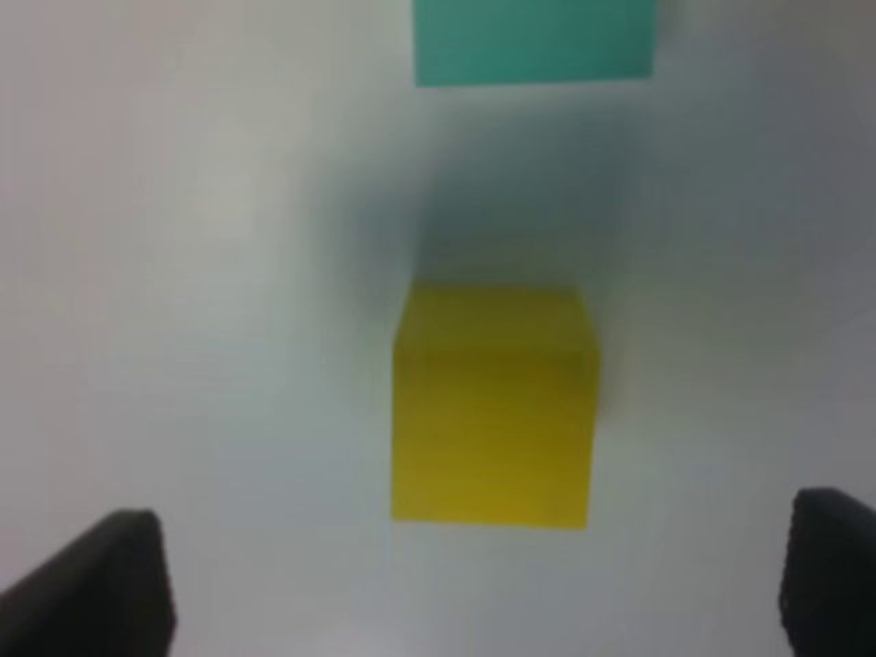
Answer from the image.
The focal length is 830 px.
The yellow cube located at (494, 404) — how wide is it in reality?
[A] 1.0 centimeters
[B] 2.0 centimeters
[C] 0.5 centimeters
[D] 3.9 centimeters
D
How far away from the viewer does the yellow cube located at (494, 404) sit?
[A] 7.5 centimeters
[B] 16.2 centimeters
B
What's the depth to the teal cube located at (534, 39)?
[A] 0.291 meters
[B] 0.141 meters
B
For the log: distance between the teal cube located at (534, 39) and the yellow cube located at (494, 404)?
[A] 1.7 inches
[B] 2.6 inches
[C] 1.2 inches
B
